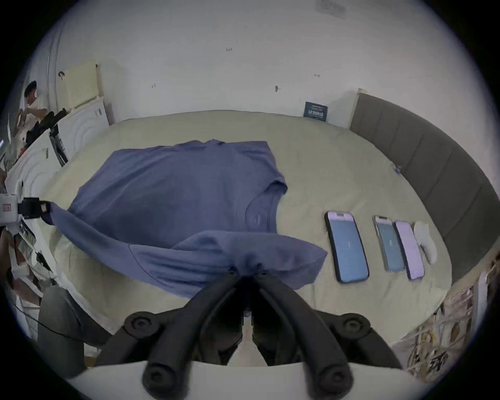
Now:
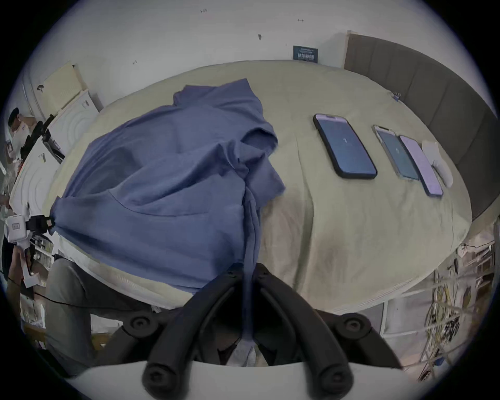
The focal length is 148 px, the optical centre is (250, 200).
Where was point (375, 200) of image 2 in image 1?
[362, 298]
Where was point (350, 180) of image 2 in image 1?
[347, 285]
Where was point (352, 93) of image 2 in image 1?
[360, 173]
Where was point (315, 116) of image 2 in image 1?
[327, 214]
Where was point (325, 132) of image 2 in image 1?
[333, 234]
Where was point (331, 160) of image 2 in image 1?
[334, 267]
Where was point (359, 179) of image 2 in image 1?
[354, 282]
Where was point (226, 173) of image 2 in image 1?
hidden
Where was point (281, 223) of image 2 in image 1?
hidden
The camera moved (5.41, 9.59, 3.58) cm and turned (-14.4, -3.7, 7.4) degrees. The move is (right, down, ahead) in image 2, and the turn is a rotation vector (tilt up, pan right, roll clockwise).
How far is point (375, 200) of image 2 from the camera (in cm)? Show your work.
In image 1: (362, 298)
Lens distortion: too large to triangulate
Estimated depth ≈ 14.8 cm
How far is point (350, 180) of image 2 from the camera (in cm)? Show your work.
In image 1: (347, 285)
Lens distortion: too large to triangulate
Estimated depth ≈ 16.5 cm
